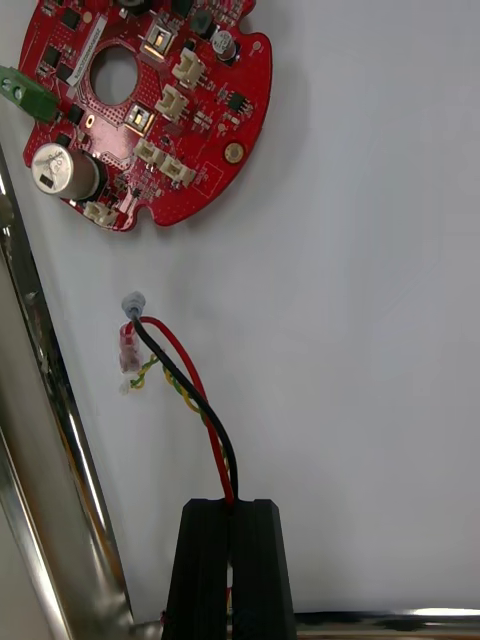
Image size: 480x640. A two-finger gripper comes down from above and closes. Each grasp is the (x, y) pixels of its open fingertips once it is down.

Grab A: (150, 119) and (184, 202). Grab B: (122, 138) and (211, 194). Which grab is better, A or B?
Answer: B

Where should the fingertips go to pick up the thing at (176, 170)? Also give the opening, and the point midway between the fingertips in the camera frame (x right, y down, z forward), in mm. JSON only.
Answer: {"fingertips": [[117, 131], [220, 195]], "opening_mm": 42, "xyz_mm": [-21, -51, 127]}

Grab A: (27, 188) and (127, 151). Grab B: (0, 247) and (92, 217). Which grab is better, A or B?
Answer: A

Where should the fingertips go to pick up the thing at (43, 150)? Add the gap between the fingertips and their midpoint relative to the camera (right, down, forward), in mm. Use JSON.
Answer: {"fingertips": [[19, 164], [153, 219]], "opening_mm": 55, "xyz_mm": [-50, -44, 134]}

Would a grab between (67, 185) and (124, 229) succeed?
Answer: No

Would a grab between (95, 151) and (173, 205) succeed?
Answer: No

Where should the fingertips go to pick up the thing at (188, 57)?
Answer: [[145, 69], [221, 110]]

